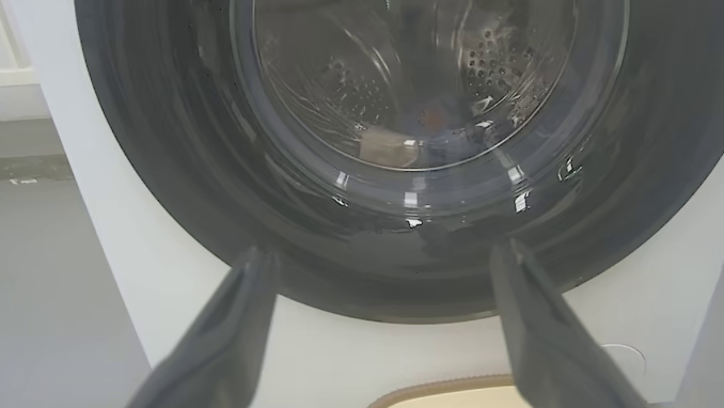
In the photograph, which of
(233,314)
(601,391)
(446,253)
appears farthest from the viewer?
(446,253)

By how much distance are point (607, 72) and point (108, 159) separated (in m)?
0.405

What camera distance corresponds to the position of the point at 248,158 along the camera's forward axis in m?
0.422

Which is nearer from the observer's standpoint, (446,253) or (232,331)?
(232,331)

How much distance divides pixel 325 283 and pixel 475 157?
17.1 centimetres

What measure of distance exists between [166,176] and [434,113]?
21.7cm

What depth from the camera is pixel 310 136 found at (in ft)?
1.422

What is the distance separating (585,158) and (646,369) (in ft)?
1.007

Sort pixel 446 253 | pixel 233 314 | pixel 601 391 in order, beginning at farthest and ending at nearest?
pixel 446 253 > pixel 233 314 > pixel 601 391

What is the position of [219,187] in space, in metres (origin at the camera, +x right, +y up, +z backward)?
(-0.110, 0.012, -0.420)

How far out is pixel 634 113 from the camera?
38.6 cm

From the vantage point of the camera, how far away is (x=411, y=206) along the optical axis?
45.7 cm

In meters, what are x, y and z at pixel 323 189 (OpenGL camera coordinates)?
(-0.031, 0.011, -0.446)

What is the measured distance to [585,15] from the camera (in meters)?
0.373

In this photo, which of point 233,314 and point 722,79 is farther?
point 722,79

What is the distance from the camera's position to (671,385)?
58.2cm

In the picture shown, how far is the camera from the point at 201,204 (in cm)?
42.3

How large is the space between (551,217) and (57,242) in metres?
1.028

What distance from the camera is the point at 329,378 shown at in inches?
22.23

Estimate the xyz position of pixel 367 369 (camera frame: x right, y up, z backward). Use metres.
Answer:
(0.009, -0.178, -0.558)

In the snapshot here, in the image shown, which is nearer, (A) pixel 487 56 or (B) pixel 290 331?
(A) pixel 487 56

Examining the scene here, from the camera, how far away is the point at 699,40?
1.148ft

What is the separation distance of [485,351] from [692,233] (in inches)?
9.35
